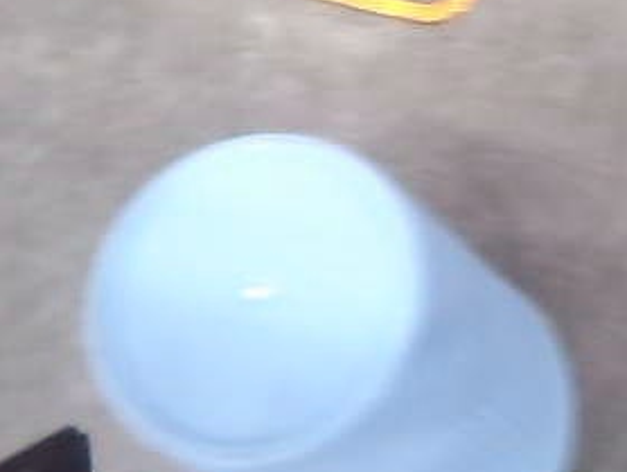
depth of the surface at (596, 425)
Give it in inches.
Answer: 9.7 in.
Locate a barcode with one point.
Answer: Can't see any barcode.
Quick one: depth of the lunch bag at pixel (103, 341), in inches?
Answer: Lunch bag not visible.
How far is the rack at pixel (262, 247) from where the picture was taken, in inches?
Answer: Not in view.
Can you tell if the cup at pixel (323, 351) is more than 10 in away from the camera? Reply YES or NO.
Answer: NO.
